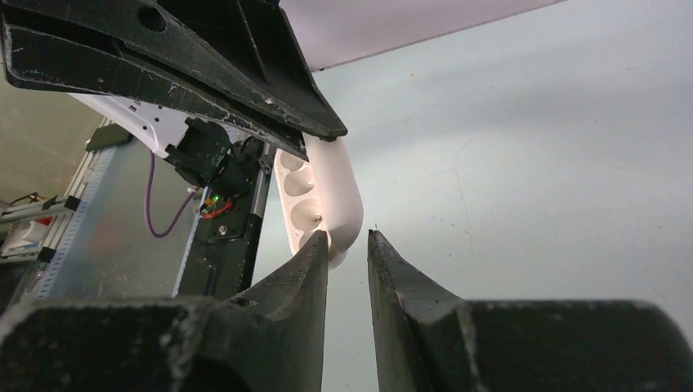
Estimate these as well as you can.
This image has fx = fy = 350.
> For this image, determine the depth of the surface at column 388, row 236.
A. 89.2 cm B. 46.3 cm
B
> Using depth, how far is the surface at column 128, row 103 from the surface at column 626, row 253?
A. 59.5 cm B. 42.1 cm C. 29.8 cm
A
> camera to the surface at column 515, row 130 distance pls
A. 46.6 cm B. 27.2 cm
A
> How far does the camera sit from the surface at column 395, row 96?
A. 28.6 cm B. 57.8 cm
B
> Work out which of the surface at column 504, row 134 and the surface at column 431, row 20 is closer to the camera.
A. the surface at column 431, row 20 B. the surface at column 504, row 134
B
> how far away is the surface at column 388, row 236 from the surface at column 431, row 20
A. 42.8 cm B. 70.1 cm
A
